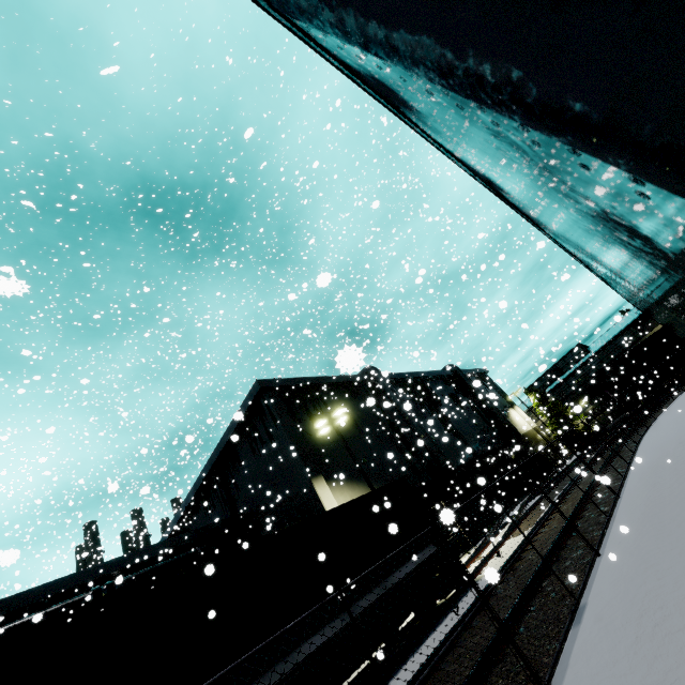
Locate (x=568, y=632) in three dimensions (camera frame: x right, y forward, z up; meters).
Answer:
(3.37, 5.09, -4.31)

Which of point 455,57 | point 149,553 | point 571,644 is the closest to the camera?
point 455,57

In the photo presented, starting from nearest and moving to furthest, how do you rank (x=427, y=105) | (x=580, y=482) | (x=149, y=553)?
(x=427, y=105)
(x=580, y=482)
(x=149, y=553)

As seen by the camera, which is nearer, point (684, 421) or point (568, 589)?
point (568, 589)

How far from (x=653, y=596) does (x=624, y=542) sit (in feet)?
8.39

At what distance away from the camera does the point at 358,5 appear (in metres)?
0.79

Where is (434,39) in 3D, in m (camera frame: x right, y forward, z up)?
(0.18, 0.66, 0.59)

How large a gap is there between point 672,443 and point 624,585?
31.7ft

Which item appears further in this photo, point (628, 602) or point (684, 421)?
point (684, 421)

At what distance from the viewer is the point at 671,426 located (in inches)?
584

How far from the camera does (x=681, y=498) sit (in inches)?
296

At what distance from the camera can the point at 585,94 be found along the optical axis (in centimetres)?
49

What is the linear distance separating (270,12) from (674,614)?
7.18 m

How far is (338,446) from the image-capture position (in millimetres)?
24828

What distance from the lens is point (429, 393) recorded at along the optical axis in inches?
1473

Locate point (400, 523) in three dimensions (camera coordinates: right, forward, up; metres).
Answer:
(2.04, 11.98, -6.34)

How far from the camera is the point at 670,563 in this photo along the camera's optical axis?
207 inches

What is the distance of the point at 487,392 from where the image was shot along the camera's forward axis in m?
49.9

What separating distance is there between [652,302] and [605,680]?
442 centimetres

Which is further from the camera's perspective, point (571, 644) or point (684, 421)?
point (684, 421)

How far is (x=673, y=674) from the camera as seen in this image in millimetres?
3740

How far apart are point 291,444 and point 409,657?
47.2 feet

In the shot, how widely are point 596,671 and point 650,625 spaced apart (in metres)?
0.95
